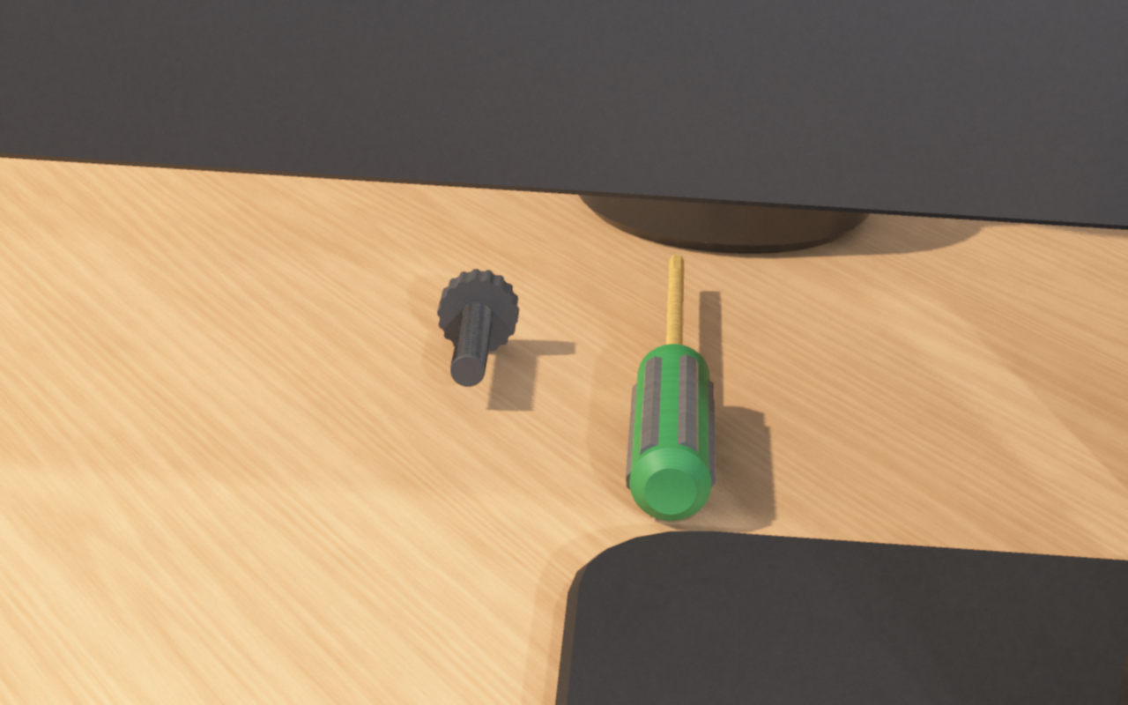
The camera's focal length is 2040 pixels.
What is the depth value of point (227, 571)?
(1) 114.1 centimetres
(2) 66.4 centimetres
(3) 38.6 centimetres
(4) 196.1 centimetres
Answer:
(3)
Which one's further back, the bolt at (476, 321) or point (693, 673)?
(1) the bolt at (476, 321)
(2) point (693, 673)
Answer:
(1)
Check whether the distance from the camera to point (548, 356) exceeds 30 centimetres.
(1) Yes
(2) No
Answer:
(1)
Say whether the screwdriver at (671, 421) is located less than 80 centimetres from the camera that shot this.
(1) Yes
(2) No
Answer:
(1)
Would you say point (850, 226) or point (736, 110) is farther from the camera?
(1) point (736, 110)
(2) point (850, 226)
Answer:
(2)
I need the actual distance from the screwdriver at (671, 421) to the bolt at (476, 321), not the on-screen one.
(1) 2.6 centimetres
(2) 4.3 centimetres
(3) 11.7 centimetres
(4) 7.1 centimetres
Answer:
(4)
